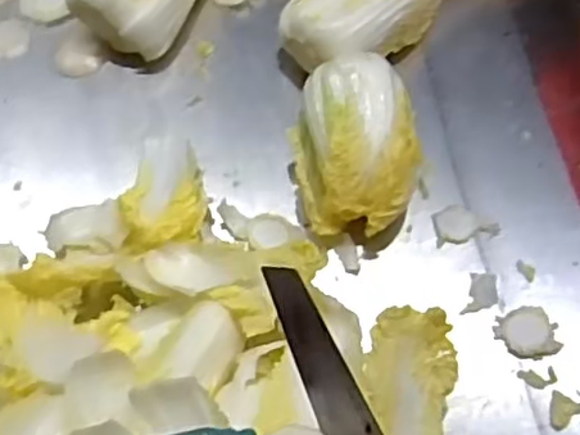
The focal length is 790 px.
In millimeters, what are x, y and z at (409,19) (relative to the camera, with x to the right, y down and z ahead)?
(95, -155, 605)

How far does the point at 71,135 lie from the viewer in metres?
0.621

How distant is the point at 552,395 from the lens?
1.671 ft

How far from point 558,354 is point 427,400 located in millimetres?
104

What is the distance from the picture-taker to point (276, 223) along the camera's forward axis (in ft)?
1.881

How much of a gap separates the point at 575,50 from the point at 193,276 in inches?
16.32

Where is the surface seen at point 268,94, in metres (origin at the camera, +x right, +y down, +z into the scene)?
(-0.016, -0.100, 0.632)

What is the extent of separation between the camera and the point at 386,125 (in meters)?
0.542

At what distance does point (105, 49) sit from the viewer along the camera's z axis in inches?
25.51

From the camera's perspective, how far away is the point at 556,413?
50.5 centimetres

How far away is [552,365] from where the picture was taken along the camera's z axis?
51.9 centimetres

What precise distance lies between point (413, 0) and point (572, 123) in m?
0.206

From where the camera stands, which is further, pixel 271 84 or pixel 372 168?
pixel 271 84

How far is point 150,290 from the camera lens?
0.519 metres

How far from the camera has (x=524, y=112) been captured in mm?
606

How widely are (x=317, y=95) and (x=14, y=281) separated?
9.49 inches

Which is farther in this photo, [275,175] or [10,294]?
[275,175]

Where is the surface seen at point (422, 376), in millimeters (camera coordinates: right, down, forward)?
(83, 97, 487)

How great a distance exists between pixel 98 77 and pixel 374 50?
229 mm

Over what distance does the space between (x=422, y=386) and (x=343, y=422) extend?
0.463ft
